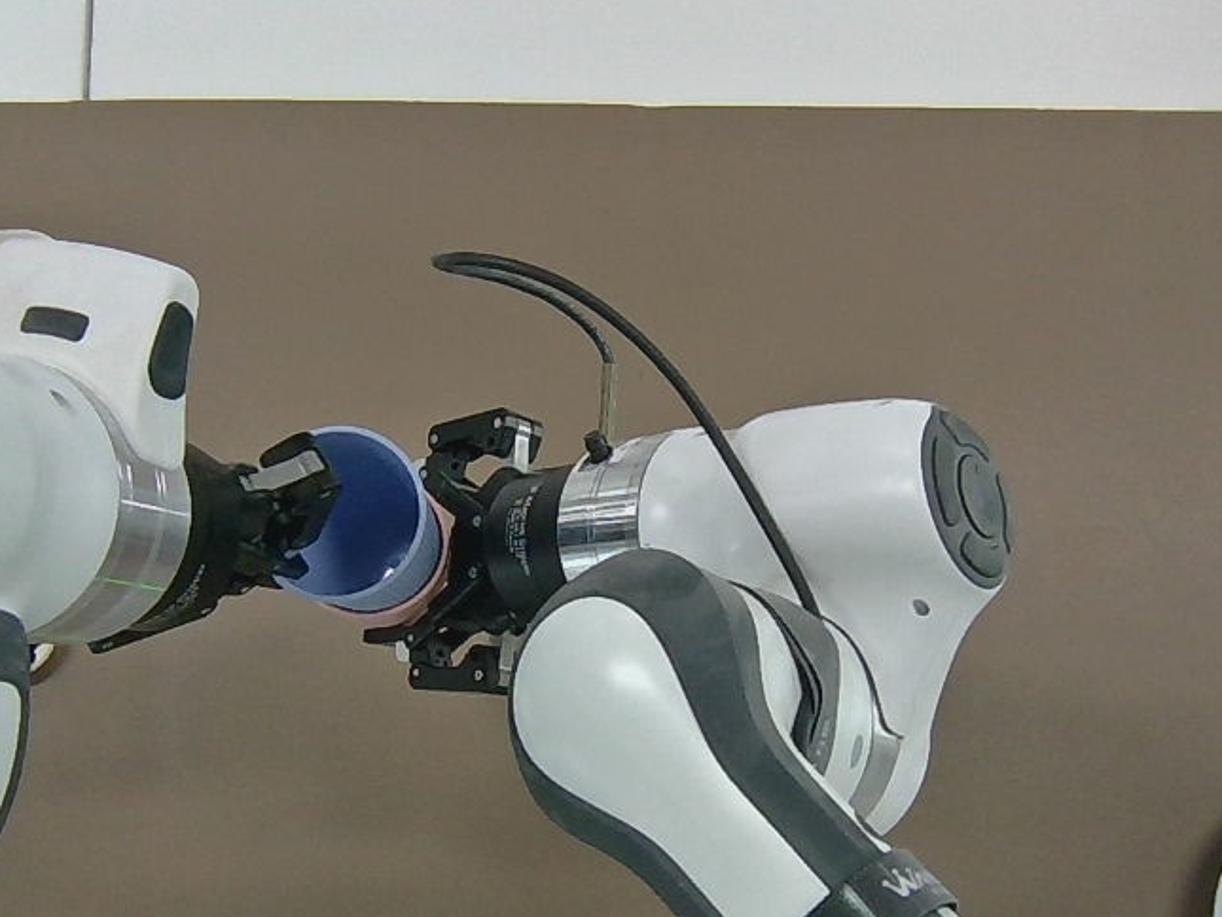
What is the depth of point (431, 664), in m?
0.66
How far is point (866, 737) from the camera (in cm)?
46.9
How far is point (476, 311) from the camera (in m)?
0.88
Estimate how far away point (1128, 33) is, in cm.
91.4
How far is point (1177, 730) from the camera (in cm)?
85.0
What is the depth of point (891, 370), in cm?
88.2
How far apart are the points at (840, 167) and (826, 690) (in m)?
0.57
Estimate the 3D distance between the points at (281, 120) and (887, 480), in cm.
62.4
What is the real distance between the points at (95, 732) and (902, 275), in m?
0.62
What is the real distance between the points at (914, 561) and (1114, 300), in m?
0.52
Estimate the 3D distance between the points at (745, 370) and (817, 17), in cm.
26.3
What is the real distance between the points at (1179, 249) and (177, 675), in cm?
73.5
